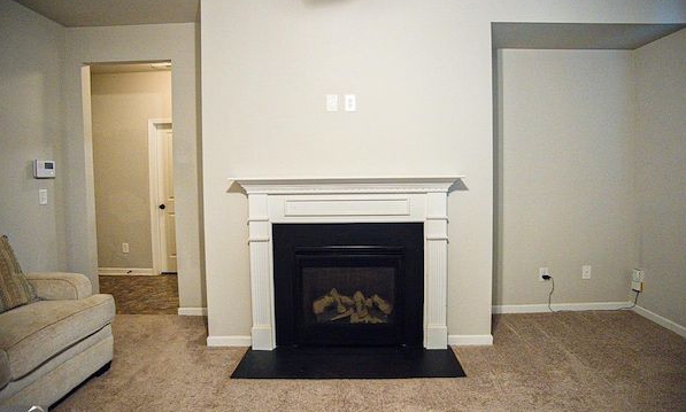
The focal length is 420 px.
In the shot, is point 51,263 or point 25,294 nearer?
point 25,294

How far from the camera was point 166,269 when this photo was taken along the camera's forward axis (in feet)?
17.7

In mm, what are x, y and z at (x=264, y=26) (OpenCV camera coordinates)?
(-530, -1219, 2881)

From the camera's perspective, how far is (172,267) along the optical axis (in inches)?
211

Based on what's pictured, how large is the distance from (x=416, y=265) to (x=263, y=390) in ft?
4.08

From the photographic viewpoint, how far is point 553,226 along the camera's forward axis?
3612mm

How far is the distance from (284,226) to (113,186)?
11.5 feet

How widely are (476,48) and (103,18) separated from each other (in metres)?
2.89

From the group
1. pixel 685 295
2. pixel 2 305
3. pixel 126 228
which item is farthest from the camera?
pixel 126 228

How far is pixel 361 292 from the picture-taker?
2.93 meters

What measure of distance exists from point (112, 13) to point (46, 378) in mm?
2621

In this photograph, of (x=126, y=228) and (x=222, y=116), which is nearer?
(x=222, y=116)

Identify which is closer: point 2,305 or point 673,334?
point 2,305

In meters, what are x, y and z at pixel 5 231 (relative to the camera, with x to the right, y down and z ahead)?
(-2.41, 0.18, 3.05)

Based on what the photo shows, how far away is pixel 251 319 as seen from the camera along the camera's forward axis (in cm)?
304

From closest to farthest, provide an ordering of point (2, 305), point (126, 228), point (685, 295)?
1. point (2, 305)
2. point (685, 295)
3. point (126, 228)

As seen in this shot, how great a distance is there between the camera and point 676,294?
313 centimetres

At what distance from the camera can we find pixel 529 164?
11.7ft

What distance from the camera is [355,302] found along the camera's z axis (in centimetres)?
294

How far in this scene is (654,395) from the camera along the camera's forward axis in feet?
7.38

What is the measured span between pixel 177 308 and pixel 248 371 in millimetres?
1685

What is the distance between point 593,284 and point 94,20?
15.5 ft

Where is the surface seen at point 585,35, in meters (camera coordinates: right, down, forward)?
(1.82, -1.29, 3.14)
